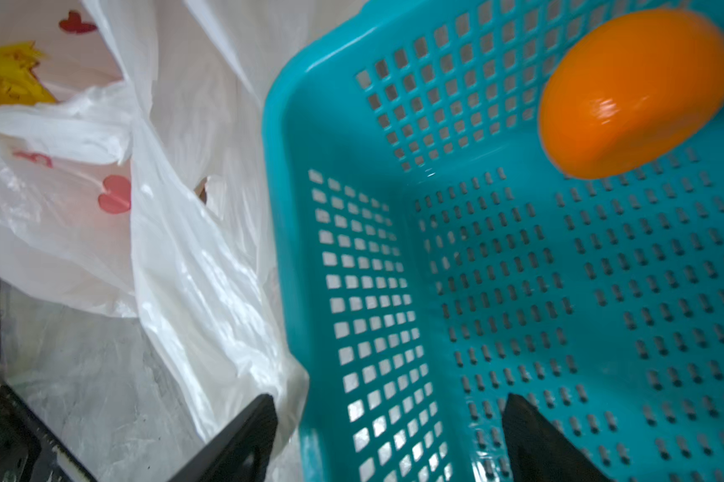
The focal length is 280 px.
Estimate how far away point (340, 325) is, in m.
0.13
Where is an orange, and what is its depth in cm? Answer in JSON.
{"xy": [638, 86], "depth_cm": 11.8}
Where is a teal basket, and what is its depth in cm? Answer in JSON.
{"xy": [476, 277], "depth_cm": 19.1}
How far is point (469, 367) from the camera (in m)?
0.18
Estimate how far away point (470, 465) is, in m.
0.17
